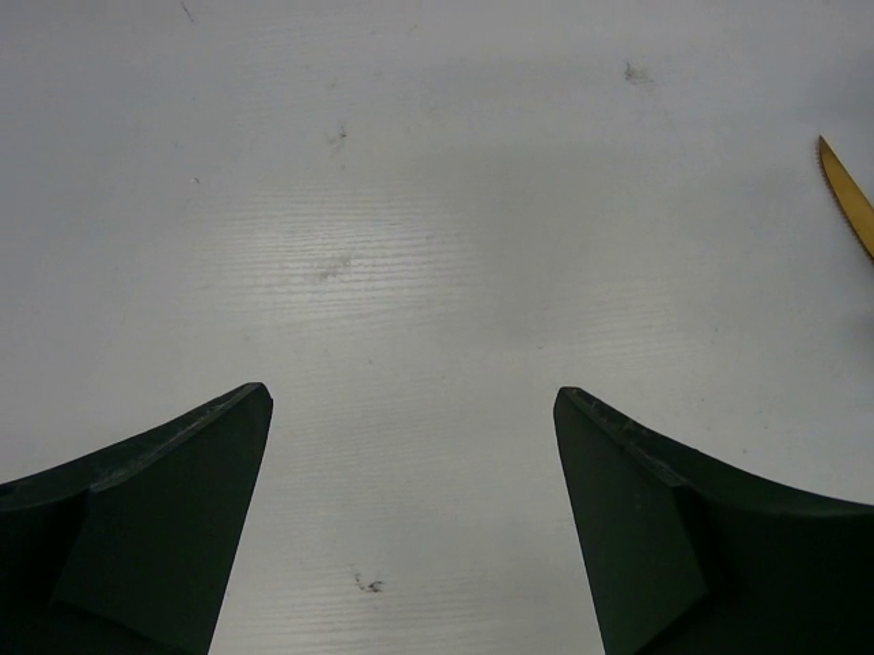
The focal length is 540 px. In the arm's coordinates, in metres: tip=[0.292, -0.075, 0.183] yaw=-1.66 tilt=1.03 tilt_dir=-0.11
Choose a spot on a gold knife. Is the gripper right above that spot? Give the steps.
Gold knife: pixel (851, 198)
Spot straight below the gripper: (413, 407)
Offset right in the picture ~ 0.273 m
Offset up in the picture ~ 0.130 m
Picture right, in the arm's axes = (cos(yaw), sin(yaw)) = (cos(-1.66), sin(-1.66)) = (-0.089, -0.996)
Picture up, in the arm's axes = (-sin(yaw), cos(yaw)) = (0.996, -0.089)
Move = offset right * picture right + offset up * picture up = 0.273 * (-0.089, -0.996) + 0.130 * (0.996, -0.089) = (0.105, -0.283) m
Goal = tip + move = (0.292, -0.075) + (0.105, -0.283) = (0.397, -0.358) m
Distance to move = sqrt(0.105**2 + (-0.283)**2) = 0.302 m
Lined up (within 0.02 m)? 0.302 >= 0.02, so no
